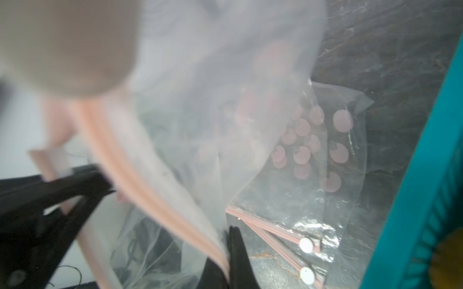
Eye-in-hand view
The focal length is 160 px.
Straight-line range from the fingertips to the teal basket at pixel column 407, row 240: 10.1 centimeters.
